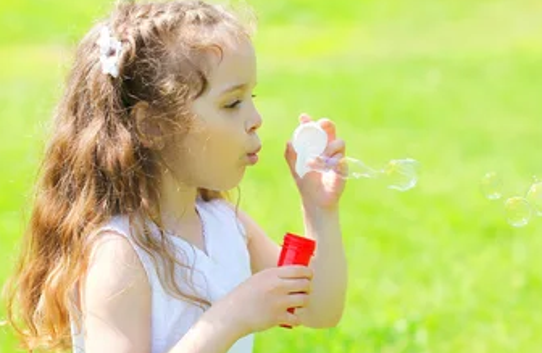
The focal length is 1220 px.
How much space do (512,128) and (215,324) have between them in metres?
6.10

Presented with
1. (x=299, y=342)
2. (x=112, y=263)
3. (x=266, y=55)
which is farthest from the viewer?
(x=266, y=55)

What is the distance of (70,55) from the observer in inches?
103

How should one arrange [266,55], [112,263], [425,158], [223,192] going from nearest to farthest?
[112,263] → [223,192] → [425,158] → [266,55]

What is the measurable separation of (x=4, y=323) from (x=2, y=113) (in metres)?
5.91

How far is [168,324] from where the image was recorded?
2.31 metres

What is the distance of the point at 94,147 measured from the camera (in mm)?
2376

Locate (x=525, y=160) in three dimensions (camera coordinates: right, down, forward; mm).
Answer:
(1490, -95, 7143)

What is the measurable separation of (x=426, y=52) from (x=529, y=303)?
684cm

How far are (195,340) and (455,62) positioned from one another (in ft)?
28.4

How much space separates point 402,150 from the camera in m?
7.29

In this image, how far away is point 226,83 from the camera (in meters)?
2.33

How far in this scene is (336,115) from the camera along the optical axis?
27.4 feet

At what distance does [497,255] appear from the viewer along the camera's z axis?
214 inches

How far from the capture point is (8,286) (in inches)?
106

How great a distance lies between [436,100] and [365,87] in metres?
0.66

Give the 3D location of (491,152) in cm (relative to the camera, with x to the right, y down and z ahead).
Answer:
(133, -15, 739)

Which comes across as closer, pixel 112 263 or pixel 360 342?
pixel 112 263

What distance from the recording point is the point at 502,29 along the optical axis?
13.0 metres

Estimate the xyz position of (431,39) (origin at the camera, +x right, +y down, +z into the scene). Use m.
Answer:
(1.64, -1.40, 12.50)

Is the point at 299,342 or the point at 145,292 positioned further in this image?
the point at 299,342

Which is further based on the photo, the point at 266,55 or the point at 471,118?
the point at 266,55

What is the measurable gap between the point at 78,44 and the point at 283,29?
1101 centimetres
